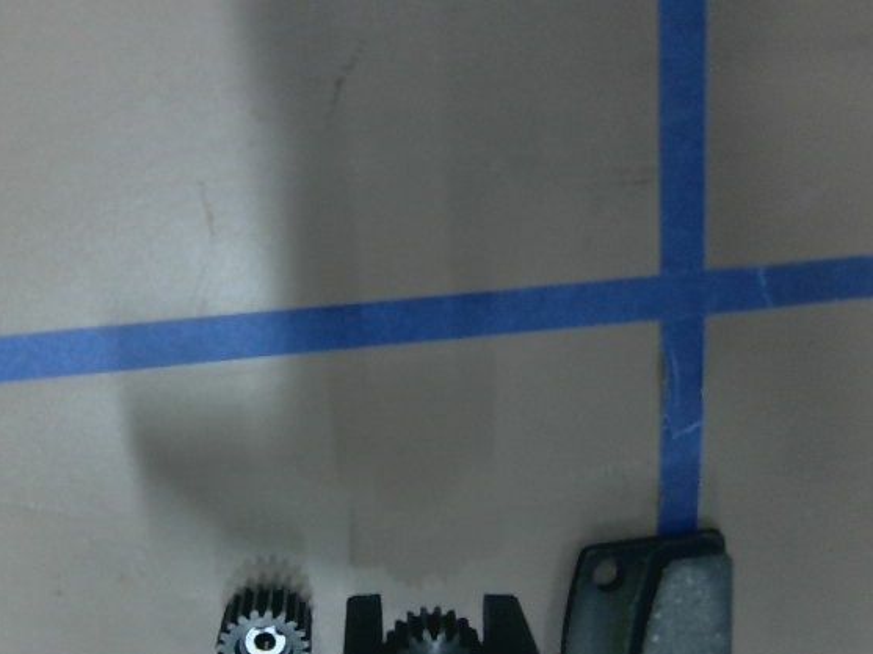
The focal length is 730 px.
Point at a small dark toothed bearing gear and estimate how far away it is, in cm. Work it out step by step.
Location: (265, 635)
Edges: (218, 637), (309, 637)
Apparent span = 309 − 218 = 91 px
Real span ≈ 2.1 cm
Depth = focal length × real span ÷ apparent span = 730 × 2.1 ÷ 91 = 16.8 cm
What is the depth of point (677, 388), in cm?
16.8
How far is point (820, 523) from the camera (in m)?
0.181
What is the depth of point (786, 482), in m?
0.177
